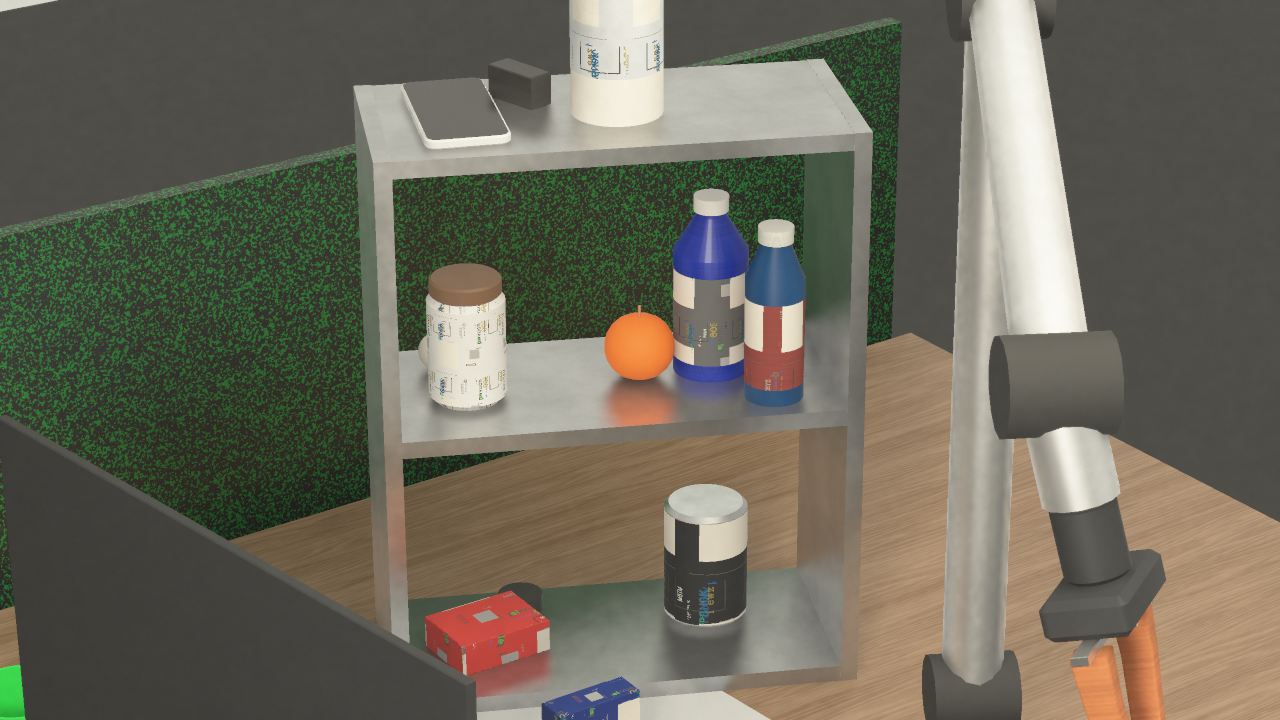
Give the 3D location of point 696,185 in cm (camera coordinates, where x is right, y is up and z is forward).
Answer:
(5.8, 17.9, 327.0)

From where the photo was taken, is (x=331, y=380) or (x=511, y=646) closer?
(x=511, y=646)

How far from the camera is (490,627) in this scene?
2771 millimetres

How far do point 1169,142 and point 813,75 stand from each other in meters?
3.826

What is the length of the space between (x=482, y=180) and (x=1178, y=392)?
246.2 centimetres

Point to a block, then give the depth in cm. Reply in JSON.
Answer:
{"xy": [519, 84], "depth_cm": 261.8}

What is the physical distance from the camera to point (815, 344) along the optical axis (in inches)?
109.40

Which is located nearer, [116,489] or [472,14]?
[116,489]

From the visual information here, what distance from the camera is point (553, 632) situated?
2.824m

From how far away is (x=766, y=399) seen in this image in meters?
2.671

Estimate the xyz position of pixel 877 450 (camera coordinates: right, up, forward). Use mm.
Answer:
(238, -91, 3192)

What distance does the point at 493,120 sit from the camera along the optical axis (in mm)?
2573

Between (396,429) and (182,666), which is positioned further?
(396,429)

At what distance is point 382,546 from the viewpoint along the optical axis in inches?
107.11

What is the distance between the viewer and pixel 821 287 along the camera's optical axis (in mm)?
2737

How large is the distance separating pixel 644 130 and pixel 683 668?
19.38 inches

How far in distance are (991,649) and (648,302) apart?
95.4cm

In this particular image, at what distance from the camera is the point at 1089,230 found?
5.978 m

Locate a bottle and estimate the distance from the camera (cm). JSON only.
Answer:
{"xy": [709, 293], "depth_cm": 268.3}
